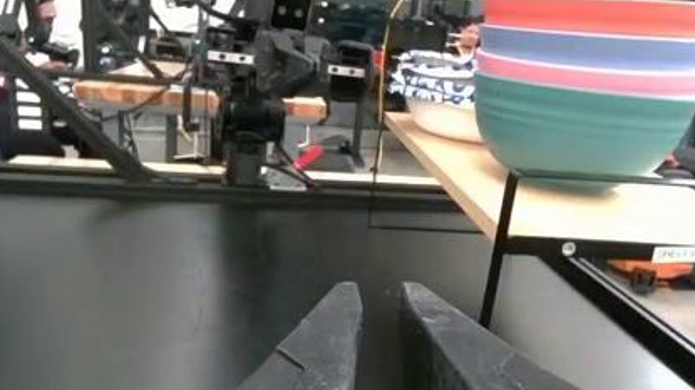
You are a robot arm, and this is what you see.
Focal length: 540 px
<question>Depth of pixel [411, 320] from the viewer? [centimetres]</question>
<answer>9.2 cm.</answer>
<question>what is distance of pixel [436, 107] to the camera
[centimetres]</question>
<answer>49.7 cm.</answer>
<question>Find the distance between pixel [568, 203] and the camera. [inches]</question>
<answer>13.2 in.</answer>
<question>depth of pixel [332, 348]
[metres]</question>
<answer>0.074 m.</answer>
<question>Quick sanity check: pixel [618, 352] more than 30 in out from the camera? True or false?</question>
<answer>False.</answer>
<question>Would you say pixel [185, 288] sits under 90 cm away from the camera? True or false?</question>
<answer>True.</answer>
